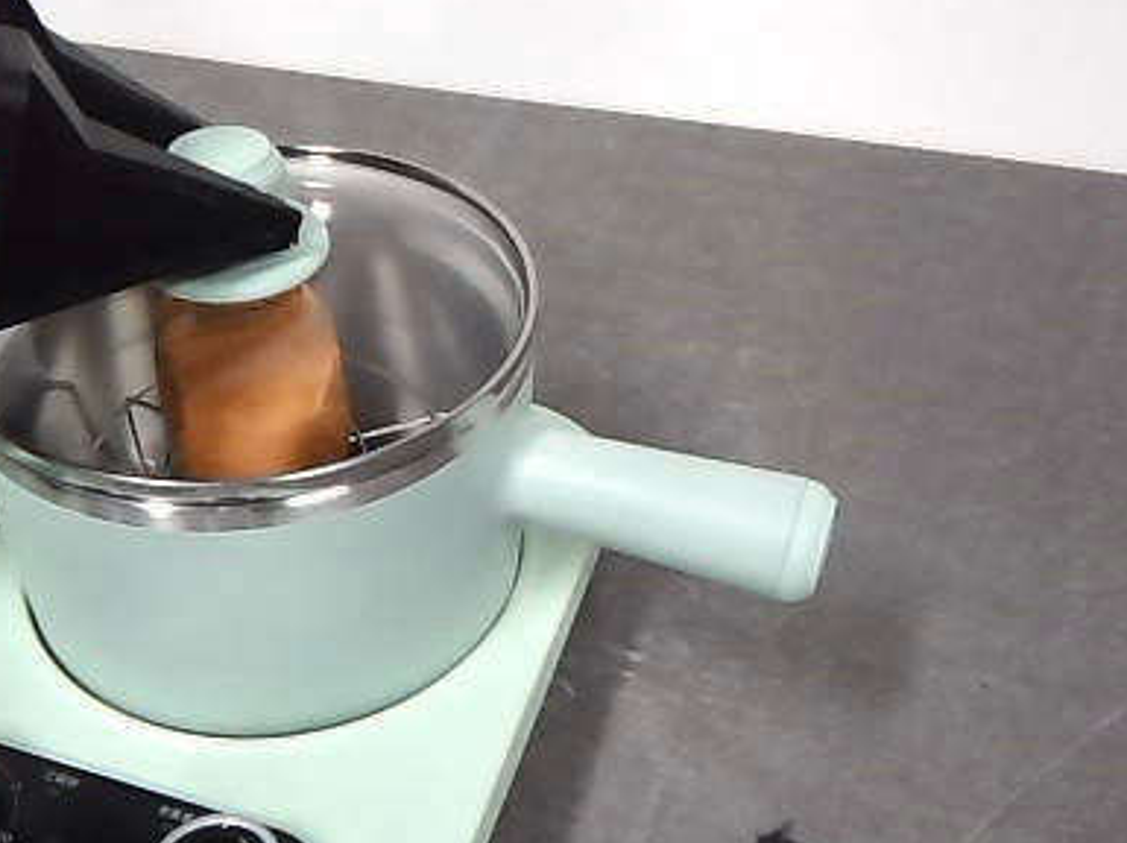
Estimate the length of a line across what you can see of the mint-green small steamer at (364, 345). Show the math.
True size: about 15.8 cm
Endpoints: (312, 151), (450, 665)
Size in pixels = sqrt((450 - 312)^2 + (665 - 151)^2) = 532 px
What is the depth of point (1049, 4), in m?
0.620
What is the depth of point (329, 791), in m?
0.350
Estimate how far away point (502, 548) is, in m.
0.369
